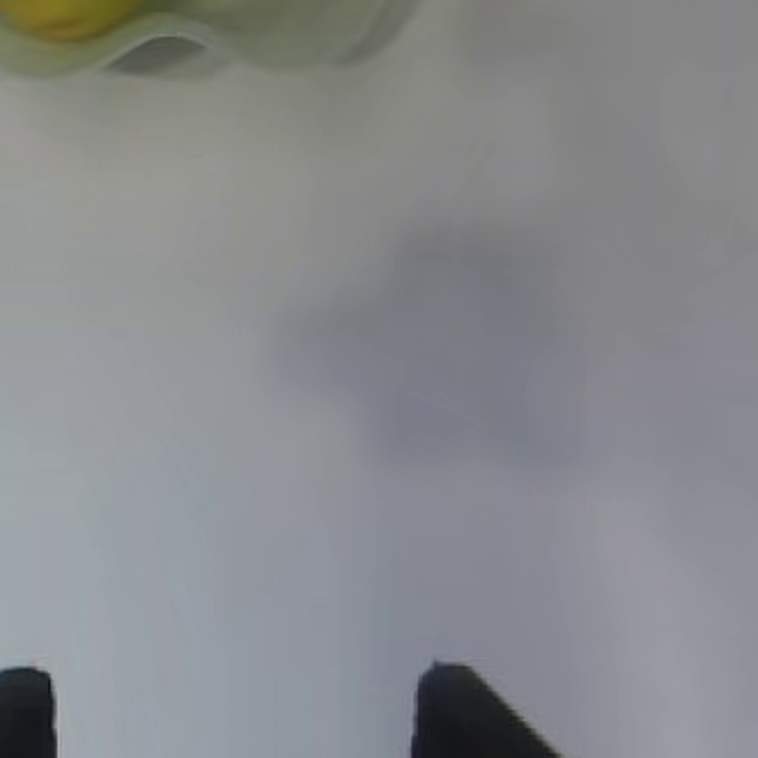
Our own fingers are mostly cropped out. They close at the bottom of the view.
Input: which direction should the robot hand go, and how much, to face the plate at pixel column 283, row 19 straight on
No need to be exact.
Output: 2 cm to the right, 7 cm up
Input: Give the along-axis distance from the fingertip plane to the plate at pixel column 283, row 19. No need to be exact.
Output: roughly 26 cm
